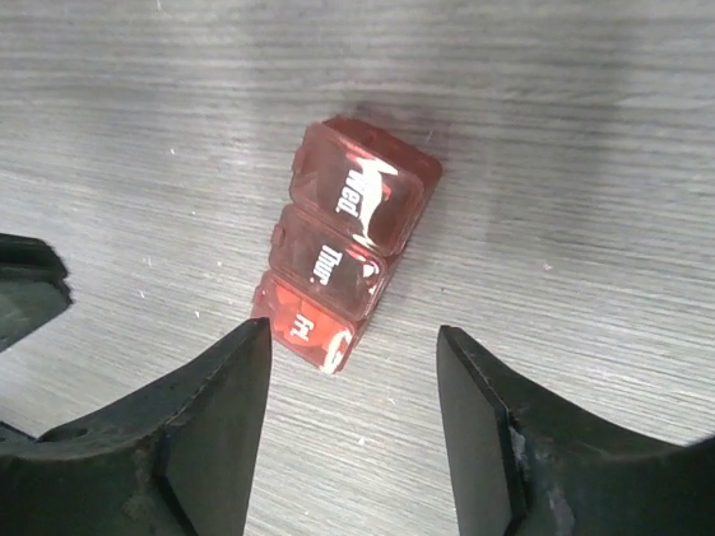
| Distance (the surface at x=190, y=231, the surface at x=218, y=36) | 8 centimeters. |
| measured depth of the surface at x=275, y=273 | 19 centimeters. |
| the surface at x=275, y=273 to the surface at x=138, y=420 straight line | 11 centimeters. |
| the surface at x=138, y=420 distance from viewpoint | 8 centimeters. |
